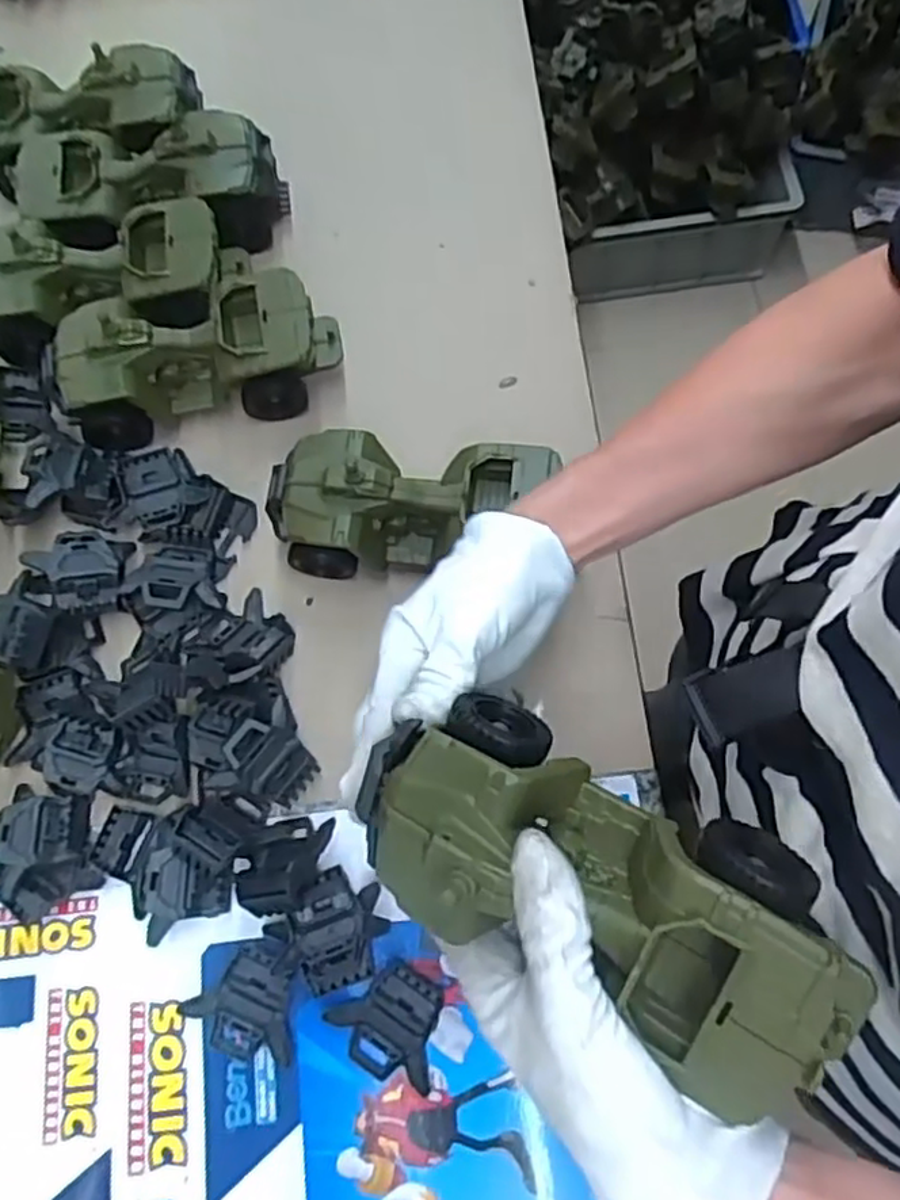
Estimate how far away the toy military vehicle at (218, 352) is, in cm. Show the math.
Opposite edges: (52, 354), (340, 330)
Real span ≈ 19.9 cm
Span in pixels = √((340 - 52)² + (354 - 330)²) = 289 px
Focal length ≈ 820 px
Distance = focal length × real span / span in pixels = 820 × 19.9 / 289 = 56.5 cm
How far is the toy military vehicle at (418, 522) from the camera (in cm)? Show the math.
Opposite edges: (274, 466), (533, 489)
Real span ≈ 16.7 cm
Span in pixels = √((533 - 274)² + (489 - 466)²) = 260 px
Distance = focal length × real span / span in pixels = 820 × 16.7 / 260 = 52.7 cm
